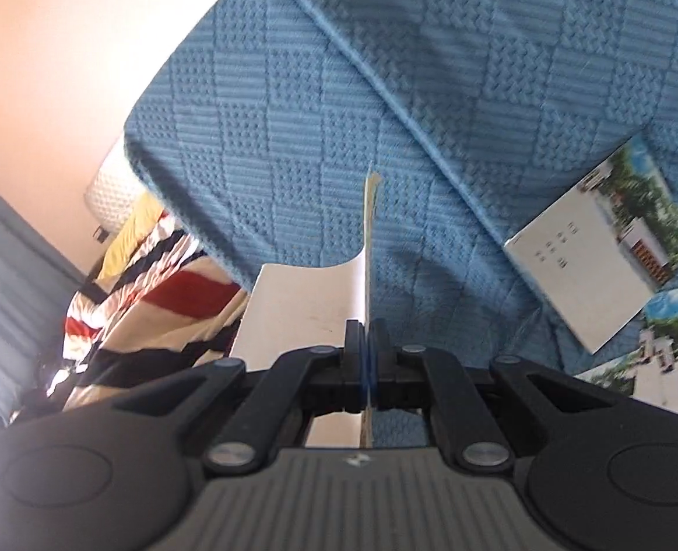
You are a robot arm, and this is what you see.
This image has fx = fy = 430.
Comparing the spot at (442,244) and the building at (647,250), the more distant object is the spot at (442,244).
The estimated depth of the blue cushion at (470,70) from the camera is 0.378 metres.
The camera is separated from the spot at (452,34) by 0.361 metres.
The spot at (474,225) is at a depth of 0.476 metres.
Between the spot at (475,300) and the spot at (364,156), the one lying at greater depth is the spot at (475,300).
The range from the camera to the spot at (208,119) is 0.465 metres.
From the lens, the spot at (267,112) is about 0.445 metres away.
